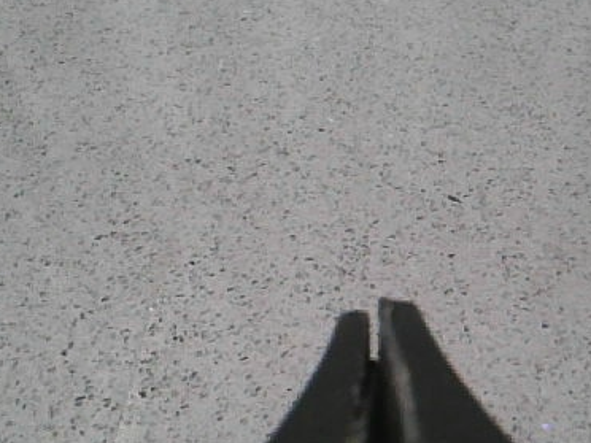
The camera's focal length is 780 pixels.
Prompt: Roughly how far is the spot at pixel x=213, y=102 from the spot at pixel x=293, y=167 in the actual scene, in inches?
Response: 2.6 in

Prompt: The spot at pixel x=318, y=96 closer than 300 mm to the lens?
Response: no

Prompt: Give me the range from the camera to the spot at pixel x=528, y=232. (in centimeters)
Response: 33.2 cm

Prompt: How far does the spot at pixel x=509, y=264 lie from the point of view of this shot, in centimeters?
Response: 32.1 cm

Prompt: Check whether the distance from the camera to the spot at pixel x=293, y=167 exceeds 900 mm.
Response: no

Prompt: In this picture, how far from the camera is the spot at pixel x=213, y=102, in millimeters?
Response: 409 mm

